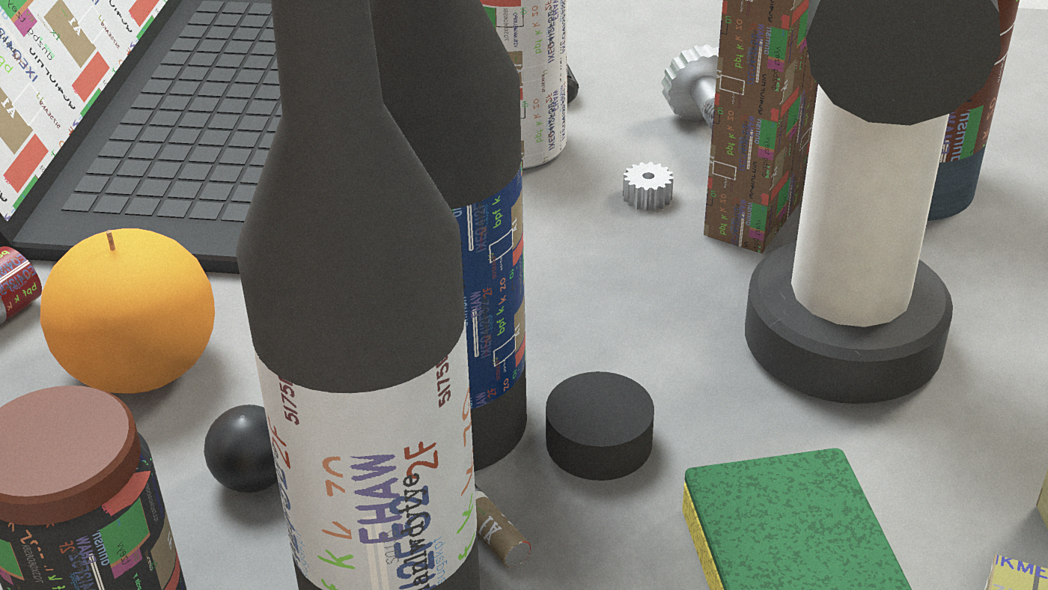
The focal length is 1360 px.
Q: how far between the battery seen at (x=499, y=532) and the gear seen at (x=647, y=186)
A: Roughly 27.2cm
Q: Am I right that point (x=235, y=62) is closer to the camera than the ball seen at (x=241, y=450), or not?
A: No
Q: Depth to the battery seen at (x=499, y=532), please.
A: Roughly 58.6cm
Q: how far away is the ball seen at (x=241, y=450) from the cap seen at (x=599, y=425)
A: Roughly 16.1cm
